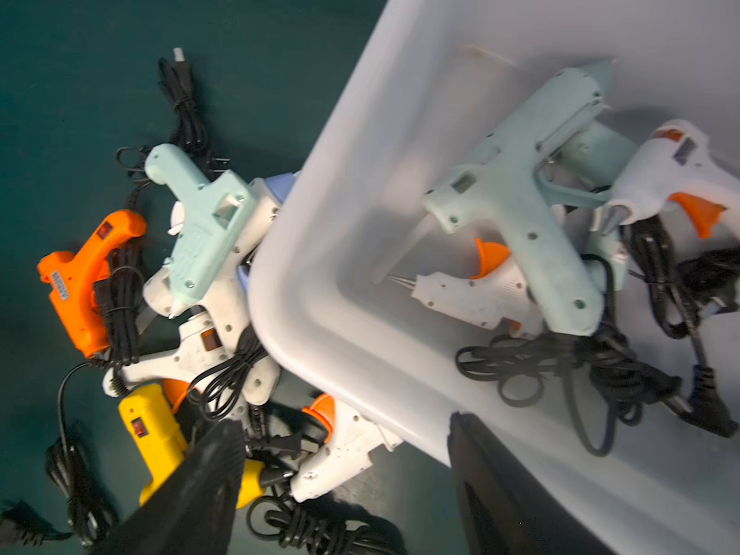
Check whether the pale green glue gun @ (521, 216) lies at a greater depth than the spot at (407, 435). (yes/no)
yes

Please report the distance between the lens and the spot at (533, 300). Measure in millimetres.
260 mm

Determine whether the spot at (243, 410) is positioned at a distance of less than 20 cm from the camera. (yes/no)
no

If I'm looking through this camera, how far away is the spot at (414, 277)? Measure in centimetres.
28.0 cm

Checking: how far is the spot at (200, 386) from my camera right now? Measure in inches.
10.2 in

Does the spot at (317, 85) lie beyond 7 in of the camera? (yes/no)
yes

